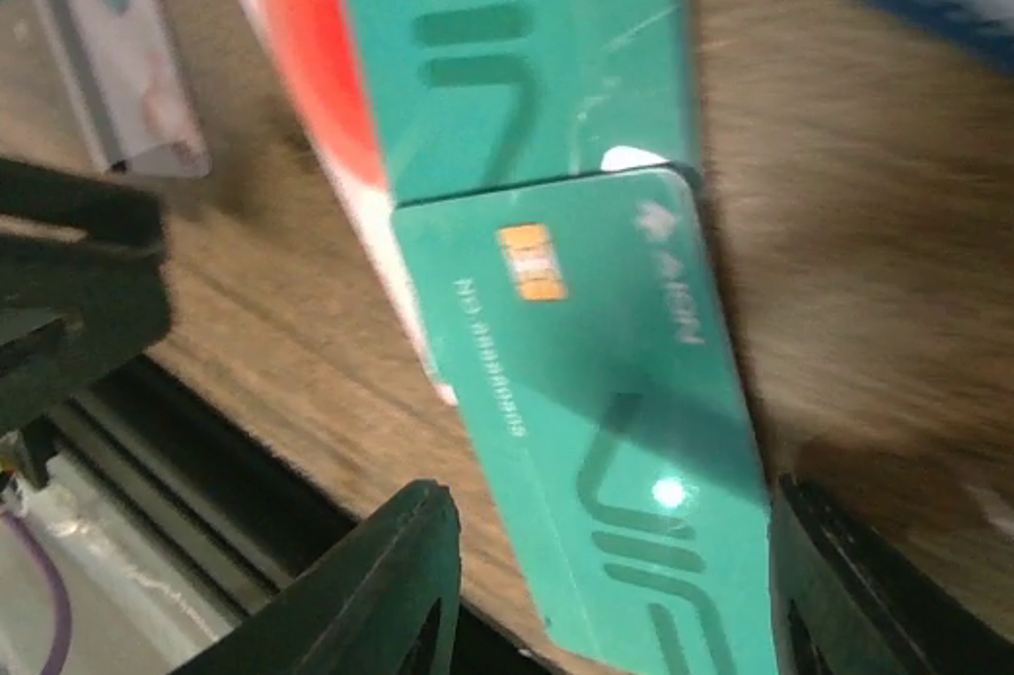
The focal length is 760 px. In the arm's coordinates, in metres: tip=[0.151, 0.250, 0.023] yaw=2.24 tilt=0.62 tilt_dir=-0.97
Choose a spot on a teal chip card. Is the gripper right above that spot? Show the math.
Teal chip card: at (588, 428)
Spot straight below the gripper: (669, 473)
Gap right in the picture ≈ -0.014 m
Gap up in the picture ≈ 0.002 m
Picture right, in the arm's axes = (cos(yaw), sin(yaw)) = (cos(2.24), sin(2.24)) = (-0.620, 0.784)
Picture up, in the arm's axes = (-sin(yaw), cos(yaw)) = (-0.784, -0.620)
Move = gap right × picture right + gap up × picture up = -0.014 × (-0.620, 0.784) + 0.002 × (-0.784, -0.620) = (0.007, -0.012) m
New position = tip + move = (0.151, 0.250) + (0.007, -0.012) = (0.158, 0.238) m
Distance to move = √(0.007² + (-0.012)²) = 0.014 m
Lined up (within 0.02 m)? 0.014 < 0.02, so yes
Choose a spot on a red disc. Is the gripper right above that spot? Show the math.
Red disc: at (306, 39)
Spot straight below the gripper: (669, 473)
Gap right in the picture ≈ -0.065 m
Gap up in the picture ≈ 0.054 m
Picture right, in the arm's axes = (cos(yaw), sin(yaw)) = (cos(2.24), sin(2.24)) = (-0.620, 0.784)
Picture up, in the arm's axes = (-sin(yaw), cos(yaw)) = (-0.784, -0.620)
Move = gap right × picture right + gap up × picture up = -0.065 × (-0.620, 0.784) + 0.054 × (-0.784, -0.620) = (-0.002, -0.084) m
New position = tip + move = (0.151, 0.250) + (-0.002, -0.084) = (0.149, 0.166) m
Distance to move = √((-0.002)² + (-0.084)²) = 0.084 m
Lined up (within 0.02 m)? 0.084 ≥ 0.02, so no
